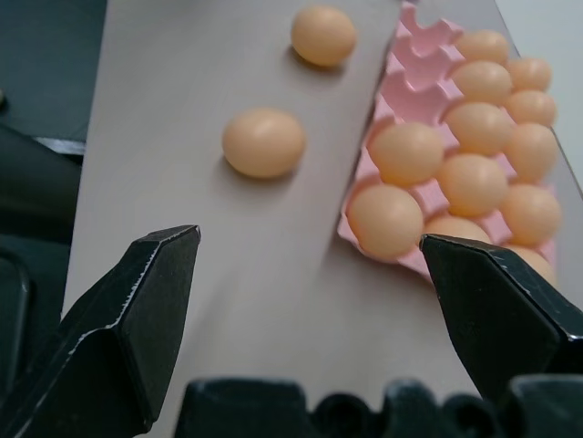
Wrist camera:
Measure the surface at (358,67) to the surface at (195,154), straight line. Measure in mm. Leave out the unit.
163
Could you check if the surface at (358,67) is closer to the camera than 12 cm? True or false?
false
